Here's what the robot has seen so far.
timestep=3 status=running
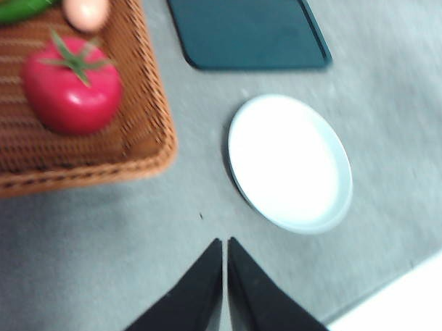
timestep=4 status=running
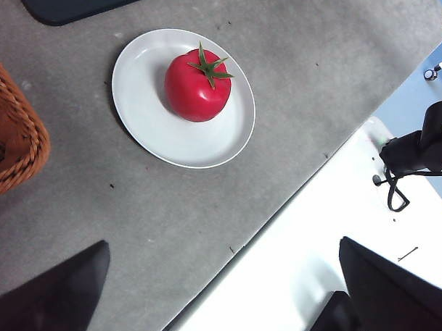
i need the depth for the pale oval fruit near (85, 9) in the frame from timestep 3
34.0 cm
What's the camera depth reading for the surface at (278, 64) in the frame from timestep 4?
51.9 cm
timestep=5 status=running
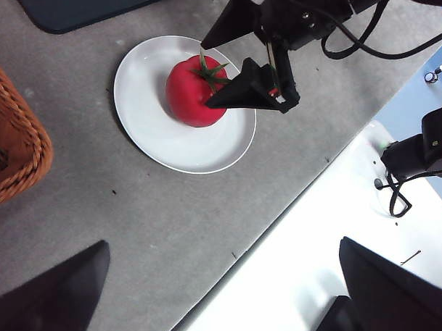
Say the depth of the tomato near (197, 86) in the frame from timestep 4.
36.4 cm
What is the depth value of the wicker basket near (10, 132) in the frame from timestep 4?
29.6 cm
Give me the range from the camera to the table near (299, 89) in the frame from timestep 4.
52.4 cm
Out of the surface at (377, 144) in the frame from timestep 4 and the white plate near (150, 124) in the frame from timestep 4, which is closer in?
The white plate near (150, 124) in the frame from timestep 4
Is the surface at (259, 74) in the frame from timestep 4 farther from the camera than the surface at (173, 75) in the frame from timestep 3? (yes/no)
Yes
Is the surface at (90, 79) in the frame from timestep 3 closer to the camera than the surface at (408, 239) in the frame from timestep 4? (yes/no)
Yes
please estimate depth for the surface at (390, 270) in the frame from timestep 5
9.3 cm
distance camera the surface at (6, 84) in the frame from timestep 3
31.3 cm
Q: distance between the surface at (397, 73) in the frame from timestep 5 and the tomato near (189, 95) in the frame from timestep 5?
49.6 cm
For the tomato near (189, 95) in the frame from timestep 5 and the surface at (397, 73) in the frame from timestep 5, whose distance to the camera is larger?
The surface at (397, 73) in the frame from timestep 5
